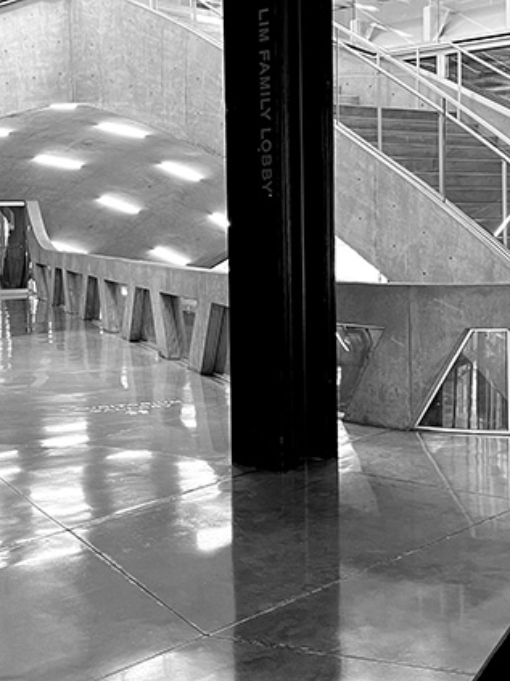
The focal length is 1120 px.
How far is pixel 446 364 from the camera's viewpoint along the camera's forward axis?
8.07m

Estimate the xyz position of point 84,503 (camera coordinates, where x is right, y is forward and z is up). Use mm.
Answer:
(-960, 6474, -914)

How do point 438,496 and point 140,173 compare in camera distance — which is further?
point 140,173

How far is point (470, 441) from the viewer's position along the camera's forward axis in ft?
25.7

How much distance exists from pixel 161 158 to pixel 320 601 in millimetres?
19726

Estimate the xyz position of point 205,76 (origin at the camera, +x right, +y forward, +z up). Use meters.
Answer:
(-0.68, 15.07, 3.58)

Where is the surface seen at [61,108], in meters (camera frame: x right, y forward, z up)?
(-3.01, 17.52, 3.63)

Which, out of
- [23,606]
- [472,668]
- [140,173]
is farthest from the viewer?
[140,173]

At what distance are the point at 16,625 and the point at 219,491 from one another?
2.25 meters

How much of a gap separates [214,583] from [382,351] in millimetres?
3748

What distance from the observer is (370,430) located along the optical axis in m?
8.31

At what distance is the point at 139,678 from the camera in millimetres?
3915

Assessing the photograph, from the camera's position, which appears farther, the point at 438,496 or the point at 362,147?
the point at 362,147

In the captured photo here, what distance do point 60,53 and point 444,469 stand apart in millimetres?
11611

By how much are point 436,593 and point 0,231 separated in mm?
28500

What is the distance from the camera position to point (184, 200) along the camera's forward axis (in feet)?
91.9

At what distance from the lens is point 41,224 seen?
24323mm

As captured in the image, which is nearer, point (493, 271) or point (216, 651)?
point (216, 651)

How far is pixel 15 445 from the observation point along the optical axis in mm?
8210

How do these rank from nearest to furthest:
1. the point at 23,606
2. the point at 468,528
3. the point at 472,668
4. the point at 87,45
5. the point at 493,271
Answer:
the point at 472,668, the point at 23,606, the point at 468,528, the point at 493,271, the point at 87,45

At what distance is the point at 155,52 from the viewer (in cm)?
1573

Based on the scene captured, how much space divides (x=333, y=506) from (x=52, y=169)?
2020cm

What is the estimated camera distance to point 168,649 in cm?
417
